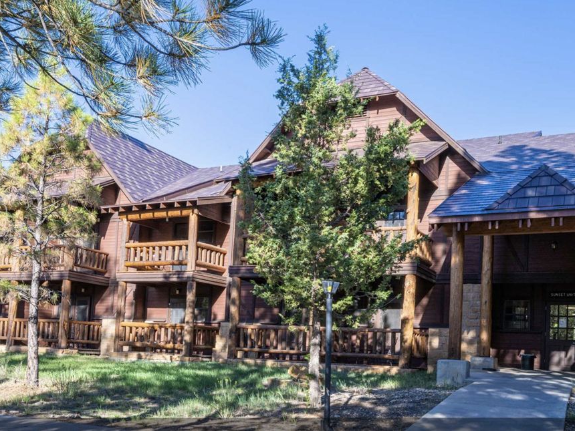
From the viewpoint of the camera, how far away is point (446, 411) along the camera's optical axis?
10.5 metres

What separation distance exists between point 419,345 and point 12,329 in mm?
13824

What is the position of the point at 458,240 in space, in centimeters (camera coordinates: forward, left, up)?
(1571, -383, -55)

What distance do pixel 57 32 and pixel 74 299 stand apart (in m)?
20.6

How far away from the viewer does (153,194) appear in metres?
24.8

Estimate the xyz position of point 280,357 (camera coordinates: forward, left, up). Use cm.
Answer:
(2005, 19, -401)

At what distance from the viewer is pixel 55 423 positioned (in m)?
10.7

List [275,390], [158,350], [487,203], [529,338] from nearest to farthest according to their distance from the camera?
[275,390] < [487,203] < [529,338] < [158,350]

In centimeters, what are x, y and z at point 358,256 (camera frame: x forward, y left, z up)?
(1185, -119, -69)

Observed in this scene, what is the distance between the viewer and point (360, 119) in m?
20.5

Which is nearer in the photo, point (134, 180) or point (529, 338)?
point (529, 338)

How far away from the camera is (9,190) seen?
49.2 feet

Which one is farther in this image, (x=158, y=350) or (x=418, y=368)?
(x=158, y=350)

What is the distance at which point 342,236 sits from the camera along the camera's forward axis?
11454mm

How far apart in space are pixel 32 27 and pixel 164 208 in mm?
15721

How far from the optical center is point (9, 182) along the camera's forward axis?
14.9m

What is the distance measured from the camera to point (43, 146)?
14789 mm

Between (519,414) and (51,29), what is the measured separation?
817cm

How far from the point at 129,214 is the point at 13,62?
51.8 ft

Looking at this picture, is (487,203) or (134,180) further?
(134,180)

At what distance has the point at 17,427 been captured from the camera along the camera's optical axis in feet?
33.9

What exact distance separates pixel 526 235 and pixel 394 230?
13.3 ft

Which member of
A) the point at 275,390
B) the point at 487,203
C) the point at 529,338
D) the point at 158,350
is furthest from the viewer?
the point at 158,350
